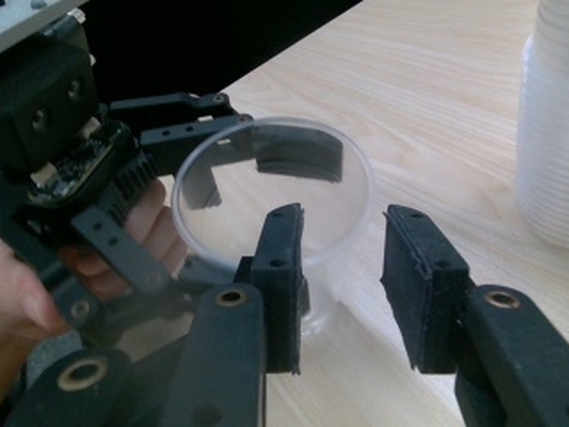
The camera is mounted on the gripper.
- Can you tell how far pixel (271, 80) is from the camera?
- ~450 millimetres
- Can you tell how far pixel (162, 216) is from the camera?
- ~190 millimetres
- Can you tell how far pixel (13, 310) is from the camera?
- ~160 millimetres
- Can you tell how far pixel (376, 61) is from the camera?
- ~392 millimetres
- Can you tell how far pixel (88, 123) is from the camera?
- ~164 millimetres
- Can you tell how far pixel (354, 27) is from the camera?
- ~469 millimetres
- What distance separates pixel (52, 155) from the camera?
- ~151 millimetres
